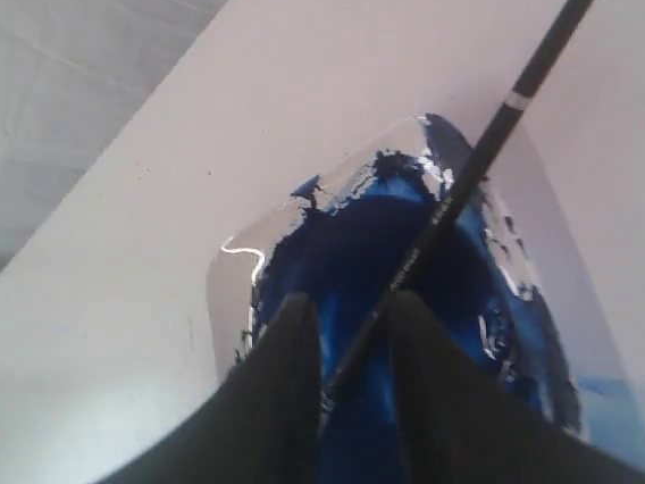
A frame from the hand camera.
How much space is there between your fingertips and the paint plate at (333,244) (cm)? Round it. Answer in JSON.
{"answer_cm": 22}

